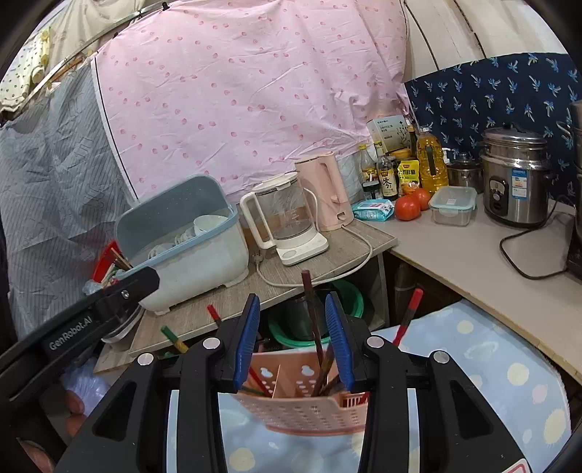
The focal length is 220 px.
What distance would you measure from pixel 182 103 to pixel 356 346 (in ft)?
2.790

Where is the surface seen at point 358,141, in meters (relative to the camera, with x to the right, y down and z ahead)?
(0.287, -0.450, 0.882)

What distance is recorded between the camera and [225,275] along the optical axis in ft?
1.933

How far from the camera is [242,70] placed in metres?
0.620

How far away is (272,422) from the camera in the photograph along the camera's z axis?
9.84 inches

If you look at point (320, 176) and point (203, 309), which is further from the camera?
point (320, 176)

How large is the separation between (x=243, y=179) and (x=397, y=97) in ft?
2.701

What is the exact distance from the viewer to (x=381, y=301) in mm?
708

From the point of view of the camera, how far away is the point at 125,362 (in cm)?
52.7

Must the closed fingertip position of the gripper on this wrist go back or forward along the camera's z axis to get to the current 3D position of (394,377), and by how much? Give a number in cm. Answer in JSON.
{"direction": "back", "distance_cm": 7.1}

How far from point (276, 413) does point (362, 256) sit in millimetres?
413

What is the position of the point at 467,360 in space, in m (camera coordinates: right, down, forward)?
(0.286, 0.189, 0.250)

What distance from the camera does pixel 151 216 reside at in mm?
651

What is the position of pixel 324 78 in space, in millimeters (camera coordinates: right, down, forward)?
(130, -679, 734)

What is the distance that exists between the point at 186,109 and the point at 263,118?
0.929 ft

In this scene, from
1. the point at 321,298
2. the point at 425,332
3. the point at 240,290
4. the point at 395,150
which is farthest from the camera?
the point at 395,150

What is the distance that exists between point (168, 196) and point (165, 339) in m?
0.417

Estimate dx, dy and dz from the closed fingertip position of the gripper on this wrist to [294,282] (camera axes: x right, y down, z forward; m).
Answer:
(0.002, 0.053, 0.408)

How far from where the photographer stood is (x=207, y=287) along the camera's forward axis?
1.939ft

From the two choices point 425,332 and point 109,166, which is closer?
point 425,332

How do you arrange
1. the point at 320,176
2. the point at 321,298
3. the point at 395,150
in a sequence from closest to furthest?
the point at 320,176 < the point at 321,298 < the point at 395,150

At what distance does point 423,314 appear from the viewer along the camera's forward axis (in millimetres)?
692

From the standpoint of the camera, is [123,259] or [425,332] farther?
[123,259]

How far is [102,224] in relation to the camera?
0.675 meters

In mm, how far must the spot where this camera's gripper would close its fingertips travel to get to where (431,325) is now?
367

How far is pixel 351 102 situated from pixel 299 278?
2.560 feet

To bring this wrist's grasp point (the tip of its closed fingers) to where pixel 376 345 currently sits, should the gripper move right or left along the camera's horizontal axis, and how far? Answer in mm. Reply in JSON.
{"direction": "right", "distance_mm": 30}
